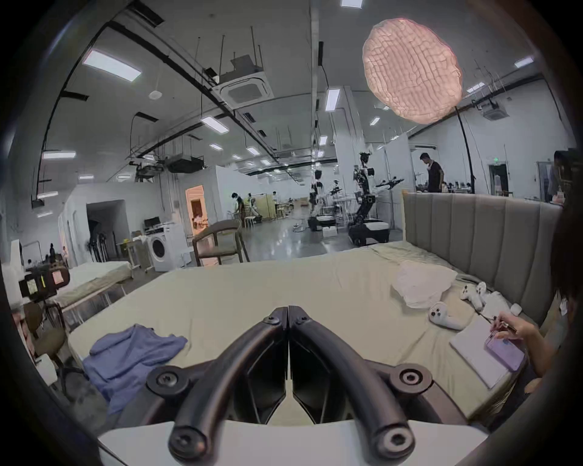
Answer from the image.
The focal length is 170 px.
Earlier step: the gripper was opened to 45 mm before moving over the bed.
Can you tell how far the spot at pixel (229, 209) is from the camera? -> roughly 7.62 meters
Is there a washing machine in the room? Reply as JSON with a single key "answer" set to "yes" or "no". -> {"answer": "yes"}
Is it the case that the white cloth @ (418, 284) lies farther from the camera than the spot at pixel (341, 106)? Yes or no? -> no
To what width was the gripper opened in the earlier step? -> 45 mm
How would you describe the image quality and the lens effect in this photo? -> It is a wide fisheye view with dark, curved edges and a fairly clear but slightly soft picture.
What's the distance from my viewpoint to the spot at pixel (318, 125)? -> roughly 6.72 meters
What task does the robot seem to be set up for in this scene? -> It seems to be set up to handle or fold a piece of clothing lying on a bed.
